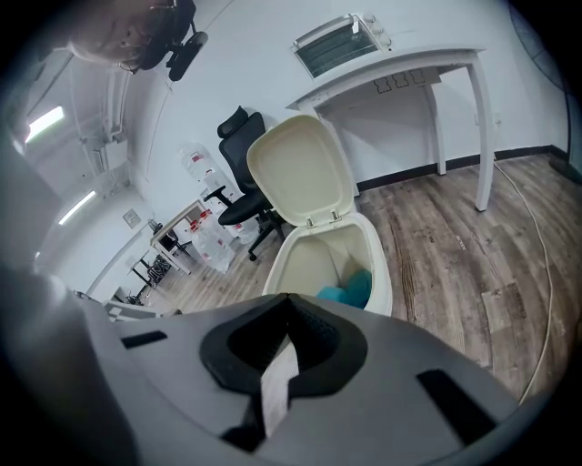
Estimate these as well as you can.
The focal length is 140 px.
From the lens, the bin at column 378, row 264 is about 0.180 metres away.
Relative to the camera, point column 350, row 166 sits at a depth of 1.004 metres.
Measured from the camera, point column 388, row 289 is 0.151 metres away.
